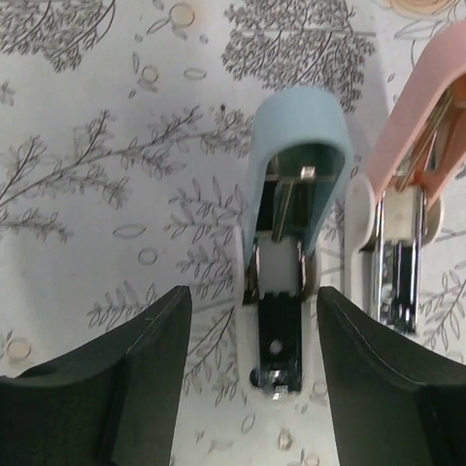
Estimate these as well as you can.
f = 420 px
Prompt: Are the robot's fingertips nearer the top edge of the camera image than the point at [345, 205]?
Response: no

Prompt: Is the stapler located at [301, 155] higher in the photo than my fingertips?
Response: yes

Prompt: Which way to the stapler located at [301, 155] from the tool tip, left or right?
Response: right

